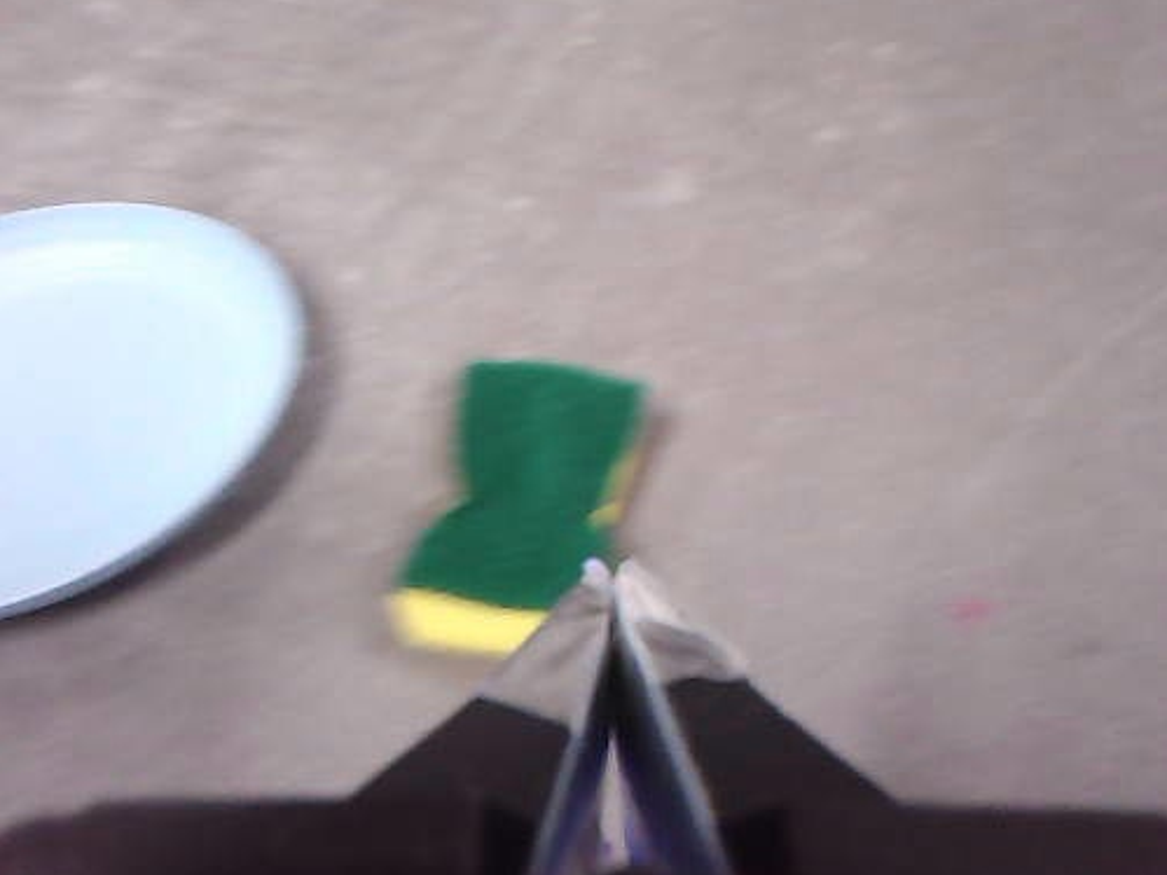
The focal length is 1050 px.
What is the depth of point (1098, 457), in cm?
39.7
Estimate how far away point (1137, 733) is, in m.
0.327
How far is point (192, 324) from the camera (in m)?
0.436
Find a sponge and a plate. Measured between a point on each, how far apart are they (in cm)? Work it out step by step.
Sponge: pixel (546, 431), depth ≈ 36.0 cm
Plate: pixel (73, 368), depth ≈ 42.0 cm
Difference across the image ≈ 19.3 cm
Depth difference = 42.0 - 36.0 = 6.0 cm
Straight-line distance = √(difference across the image² + depth difference²) = √(19.3² + 6.0²) = 20.2 cm
